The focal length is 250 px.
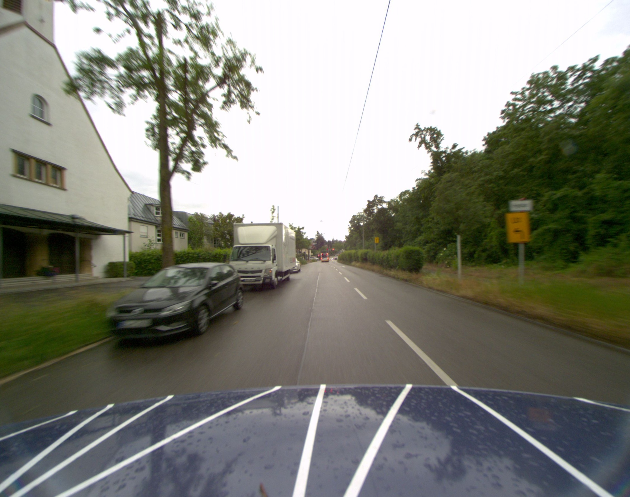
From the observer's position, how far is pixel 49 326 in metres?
4.59

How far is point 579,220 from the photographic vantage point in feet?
43.7

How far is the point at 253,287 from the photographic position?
475 inches

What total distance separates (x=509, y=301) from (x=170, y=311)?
820 cm

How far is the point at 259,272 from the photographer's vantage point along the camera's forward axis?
1144 cm

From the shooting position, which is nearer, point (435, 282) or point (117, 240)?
point (435, 282)

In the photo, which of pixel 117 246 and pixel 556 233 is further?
pixel 117 246

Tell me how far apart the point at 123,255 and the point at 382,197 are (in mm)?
34262

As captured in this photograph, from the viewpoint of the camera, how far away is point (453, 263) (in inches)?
700

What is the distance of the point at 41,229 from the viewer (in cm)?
1369

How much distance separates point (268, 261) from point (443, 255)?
55.7 ft

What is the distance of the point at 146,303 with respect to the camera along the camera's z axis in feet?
16.5

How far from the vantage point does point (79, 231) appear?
45.6 ft

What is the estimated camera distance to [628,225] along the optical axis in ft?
35.3

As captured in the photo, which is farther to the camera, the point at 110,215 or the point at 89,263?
the point at 110,215

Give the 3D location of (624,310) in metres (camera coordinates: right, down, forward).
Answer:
(5.35, 1.08, 4.16)

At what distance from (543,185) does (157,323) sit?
2333cm

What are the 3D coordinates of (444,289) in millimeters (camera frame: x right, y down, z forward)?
(5347, 1688, 10226)

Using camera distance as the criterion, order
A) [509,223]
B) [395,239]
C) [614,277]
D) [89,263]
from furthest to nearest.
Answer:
[395,239] → [89,263] → [614,277] → [509,223]

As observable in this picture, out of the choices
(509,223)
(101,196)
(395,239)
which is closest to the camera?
(509,223)

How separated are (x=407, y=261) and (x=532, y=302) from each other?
342 inches

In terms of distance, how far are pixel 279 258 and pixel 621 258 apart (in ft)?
47.7

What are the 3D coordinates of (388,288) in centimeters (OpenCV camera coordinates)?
(351, 194, 1193)
